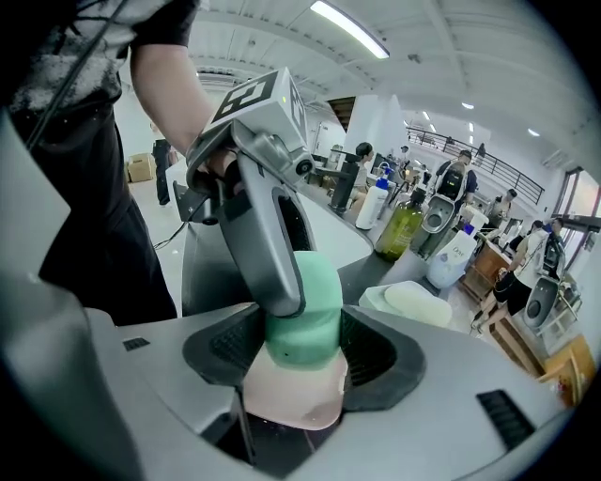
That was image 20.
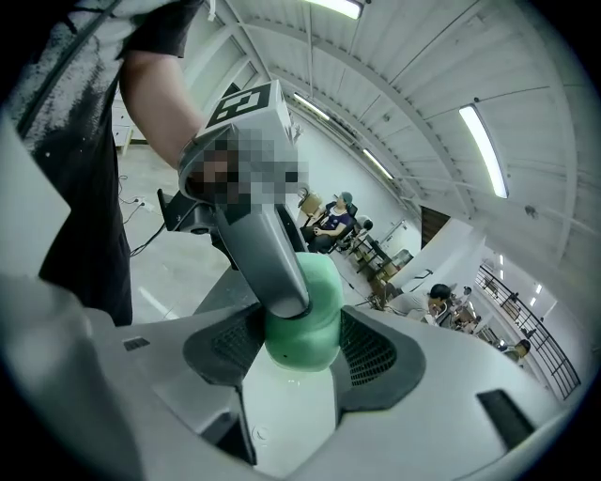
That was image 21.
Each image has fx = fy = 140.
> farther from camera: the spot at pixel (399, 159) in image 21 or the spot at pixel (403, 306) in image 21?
I'd go with the spot at pixel (399, 159) in image 21.
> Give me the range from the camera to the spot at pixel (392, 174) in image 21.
Roughly 138.2 inches.
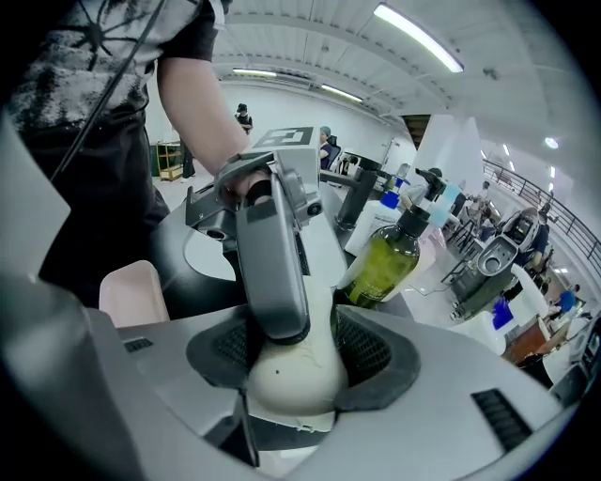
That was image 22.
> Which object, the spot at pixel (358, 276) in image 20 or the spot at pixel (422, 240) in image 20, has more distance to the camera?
The farther one is the spot at pixel (422, 240) in image 20.
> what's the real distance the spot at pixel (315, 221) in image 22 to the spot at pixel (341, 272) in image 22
Estimated: 6.5 inches.
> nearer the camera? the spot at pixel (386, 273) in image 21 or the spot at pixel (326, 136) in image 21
The spot at pixel (386, 273) in image 21 is nearer.
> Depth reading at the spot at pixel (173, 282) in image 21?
Estimated at 32.0 inches.
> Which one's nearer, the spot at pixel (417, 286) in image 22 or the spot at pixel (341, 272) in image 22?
The spot at pixel (341, 272) in image 22 is nearer.
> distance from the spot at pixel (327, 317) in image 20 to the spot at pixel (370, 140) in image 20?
I get 133.3 inches.
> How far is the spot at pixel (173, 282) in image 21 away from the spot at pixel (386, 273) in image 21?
About 157.5 inches, straight-line.
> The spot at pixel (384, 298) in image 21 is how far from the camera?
The camera is 66.1 inches from the spot at pixel (384, 298) in image 21.
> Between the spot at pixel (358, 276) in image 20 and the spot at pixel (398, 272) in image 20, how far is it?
Just about 4.1 inches.
